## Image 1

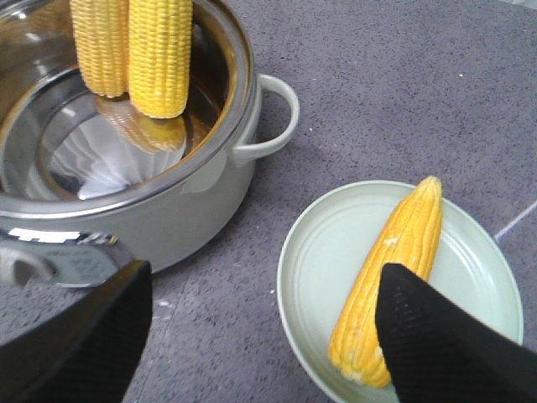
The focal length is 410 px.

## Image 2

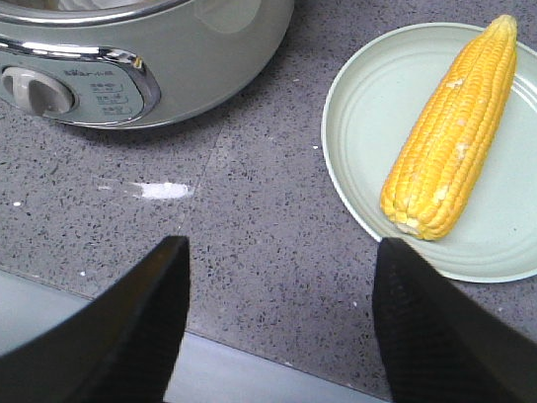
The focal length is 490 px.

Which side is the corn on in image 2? Right
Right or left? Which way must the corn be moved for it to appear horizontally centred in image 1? Right
